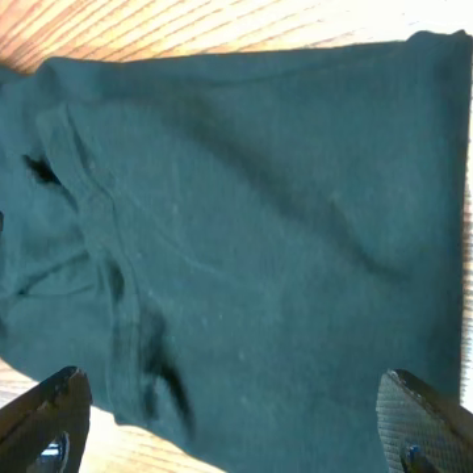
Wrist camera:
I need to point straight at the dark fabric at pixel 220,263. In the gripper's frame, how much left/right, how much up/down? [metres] left: 0.007 and down: 0.036
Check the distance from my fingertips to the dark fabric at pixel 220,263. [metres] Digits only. 0.133
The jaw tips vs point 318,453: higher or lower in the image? higher
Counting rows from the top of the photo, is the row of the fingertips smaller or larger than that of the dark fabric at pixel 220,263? larger
